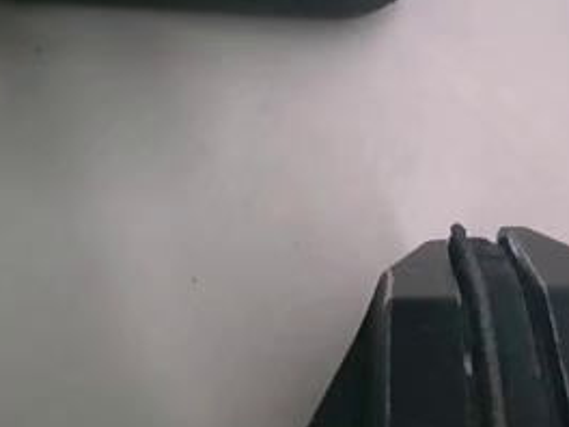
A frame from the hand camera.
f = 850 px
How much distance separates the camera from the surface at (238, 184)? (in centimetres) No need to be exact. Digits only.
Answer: 11
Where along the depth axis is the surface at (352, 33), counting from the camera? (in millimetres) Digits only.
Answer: 124
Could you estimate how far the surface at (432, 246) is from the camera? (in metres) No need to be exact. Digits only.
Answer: 0.09
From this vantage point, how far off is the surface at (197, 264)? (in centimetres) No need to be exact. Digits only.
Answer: 11
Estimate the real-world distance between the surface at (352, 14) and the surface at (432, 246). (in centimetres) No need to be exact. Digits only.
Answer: 5
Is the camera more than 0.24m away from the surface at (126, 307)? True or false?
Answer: False.
